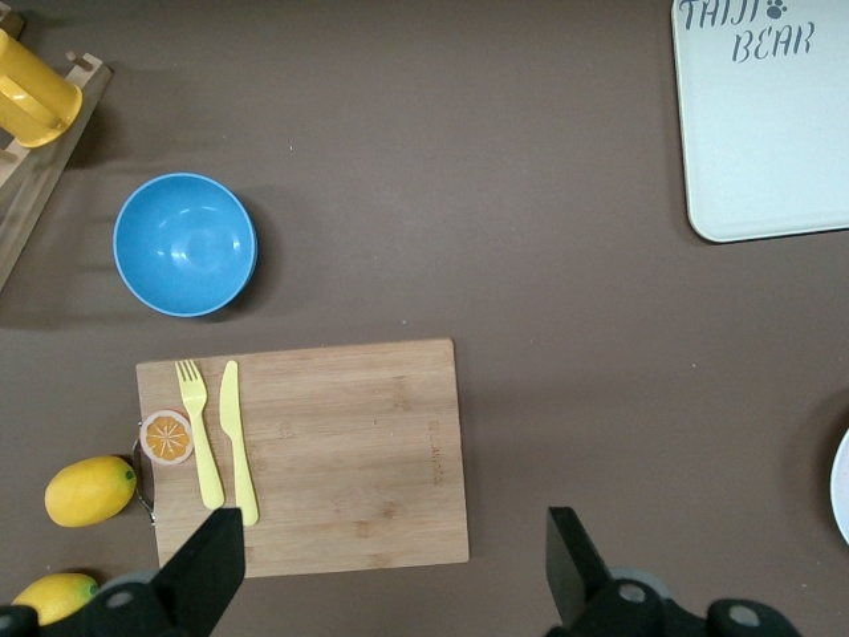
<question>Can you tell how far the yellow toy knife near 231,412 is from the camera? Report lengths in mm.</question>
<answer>528 mm</answer>
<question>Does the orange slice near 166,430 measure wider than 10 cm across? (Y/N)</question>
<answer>N</answer>
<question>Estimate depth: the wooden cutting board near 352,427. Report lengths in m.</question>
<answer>0.531 m</answer>
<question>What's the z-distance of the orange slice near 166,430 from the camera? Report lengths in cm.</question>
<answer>52.8 cm</answer>
